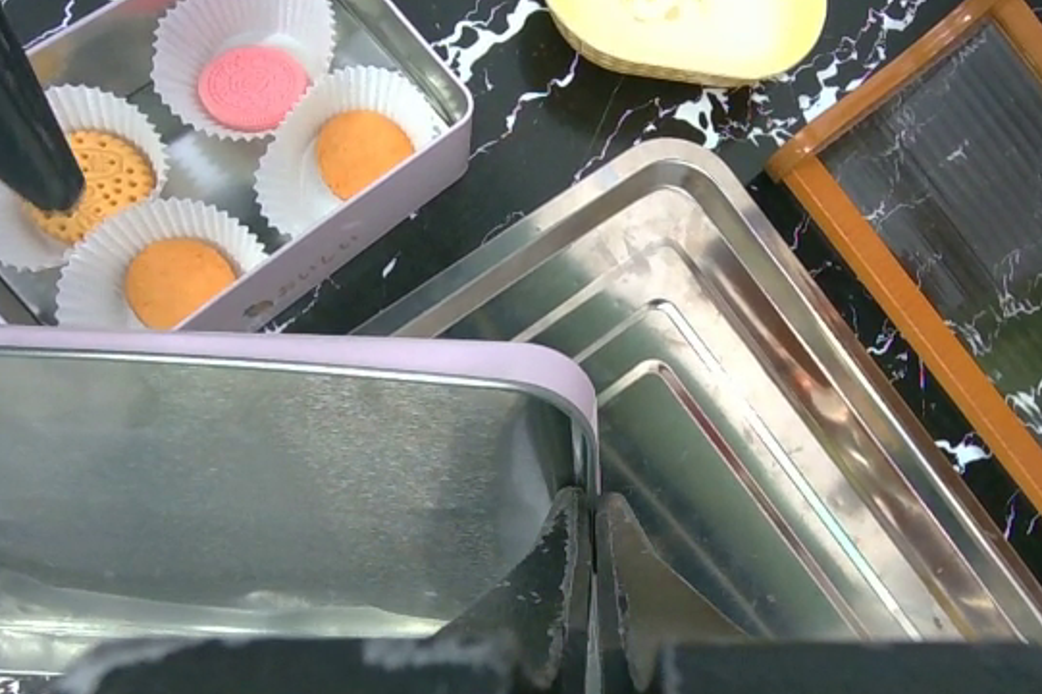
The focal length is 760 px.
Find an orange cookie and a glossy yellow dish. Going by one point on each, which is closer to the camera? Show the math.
Orange cookie: at (361, 143), depth ≈ 33.4 cm
Glossy yellow dish: at (707, 12), depth ≈ 38.9 cm
Depths: 33.4 < 38.9
Closer: orange cookie
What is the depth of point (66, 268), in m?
0.28
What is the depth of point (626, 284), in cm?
36.2
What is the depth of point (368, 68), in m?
0.32
